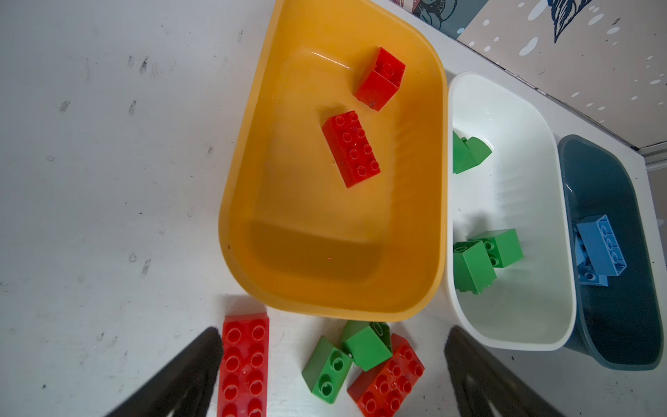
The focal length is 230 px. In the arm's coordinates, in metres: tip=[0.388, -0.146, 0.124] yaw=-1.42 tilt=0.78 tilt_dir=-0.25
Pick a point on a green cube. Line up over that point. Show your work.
Green cube: pixel (327, 367)
Spot straight below the gripper: (300, 316)
Error right in the image: about 0.031 m
Error up in the image: about -0.040 m
Image right, in the arm's axes = (cos(yaw), sin(yaw)) = (cos(-1.42), sin(-1.42)) = (0.150, -0.989)
Image up, in the arm's axes = (-sin(yaw), cos(yaw)) = (0.989, 0.150)
Move = error right * image right + error up * image up = 0.031 * (0.150, -0.989) + (-0.040) * (0.989, 0.150) = (-0.035, -0.037) m
New position = tip + move = (0.388, -0.146) + (-0.035, -0.037) = (0.353, -0.183) m
Distance to move = sqrt((-0.035)^2 + (-0.037)^2) = 0.051 m
Already lined up (within 0.02 m)? 0.051 >= 0.02, so no
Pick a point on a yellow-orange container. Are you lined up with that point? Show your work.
Yellow-orange container: pixel (327, 249)
Spot straight below the gripper: (300, 316)
Error right in the image: about 0.041 m
Error up in the image: about 0.040 m
Image right, in the arm's axes = (cos(yaw), sin(yaw)) = (cos(-1.42), sin(-1.42)) = (0.150, -0.989)
Image up, in the arm's axes = (-sin(yaw), cos(yaw)) = (0.989, 0.150)
Move = error right * image right + error up * image up = 0.041 * (0.150, -0.989) + 0.040 * (0.989, 0.150) = (0.046, -0.035) m
New position = tip + move = (0.388, -0.146) + (0.046, -0.035) = (0.434, -0.181) m
Distance to move = sqrt(0.046^2 + (-0.035)^2) = 0.058 m
Lined up (within 0.02 m)? 0.058 >= 0.02, so no
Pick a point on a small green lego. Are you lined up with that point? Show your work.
Small green lego: pixel (473, 270)
Spot straight below the gripper: (300, 316)
Error right in the image: about 0.182 m
Error up in the image: about 0.023 m
Image right, in the arm's axes = (cos(yaw), sin(yaw)) = (cos(-1.42), sin(-1.42)) = (0.150, -0.989)
Image up, in the arm's axes = (-sin(yaw), cos(yaw)) = (0.989, 0.150)
Move = error right * image right + error up * image up = 0.182 * (0.150, -0.989) + 0.023 * (0.989, 0.150) = (0.050, -0.177) m
New position = tip + move = (0.388, -0.146) + (0.050, -0.177) = (0.438, -0.323) m
Distance to move = sqrt(0.050^2 + (-0.177)^2) = 0.184 m
Lined up (within 0.02 m)? 0.184 >= 0.02, so no
